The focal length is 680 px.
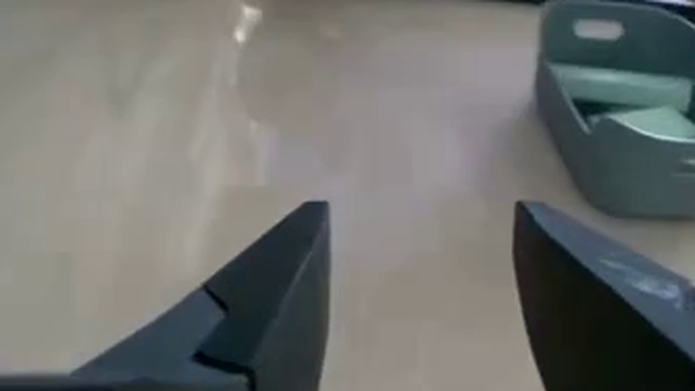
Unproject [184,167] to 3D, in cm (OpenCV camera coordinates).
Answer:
(-8.4, -1.5, 35.3)

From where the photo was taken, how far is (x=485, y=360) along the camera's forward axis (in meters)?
0.28

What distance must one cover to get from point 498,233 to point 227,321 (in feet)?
0.93

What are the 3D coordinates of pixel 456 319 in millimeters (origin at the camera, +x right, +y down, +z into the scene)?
(47, 52, 296)

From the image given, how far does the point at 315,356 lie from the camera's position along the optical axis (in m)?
0.09

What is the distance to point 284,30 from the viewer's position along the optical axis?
1.571ft

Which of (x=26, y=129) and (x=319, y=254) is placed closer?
(x=319, y=254)

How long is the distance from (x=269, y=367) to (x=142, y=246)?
10.19 inches

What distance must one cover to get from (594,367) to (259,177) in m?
0.28

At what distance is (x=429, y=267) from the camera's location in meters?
0.32

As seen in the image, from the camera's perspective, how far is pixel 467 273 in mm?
316

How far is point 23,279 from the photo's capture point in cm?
29.0

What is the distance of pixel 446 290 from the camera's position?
308mm

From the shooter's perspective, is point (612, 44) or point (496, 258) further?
point (612, 44)

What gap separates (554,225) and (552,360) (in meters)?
0.02

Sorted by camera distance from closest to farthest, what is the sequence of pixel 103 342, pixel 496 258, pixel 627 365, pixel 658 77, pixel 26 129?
pixel 627 365 < pixel 103 342 < pixel 496 258 < pixel 26 129 < pixel 658 77

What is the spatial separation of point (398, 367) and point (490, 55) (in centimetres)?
28.0

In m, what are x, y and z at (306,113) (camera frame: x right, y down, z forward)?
(-0.024, -0.050, 0.403)

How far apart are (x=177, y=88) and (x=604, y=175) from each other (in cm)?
25.0

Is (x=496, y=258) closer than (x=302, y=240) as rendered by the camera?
No

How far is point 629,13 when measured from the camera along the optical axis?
43.3cm

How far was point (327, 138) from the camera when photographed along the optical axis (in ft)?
1.27

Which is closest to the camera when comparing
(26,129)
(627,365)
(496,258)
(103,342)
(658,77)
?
(627,365)
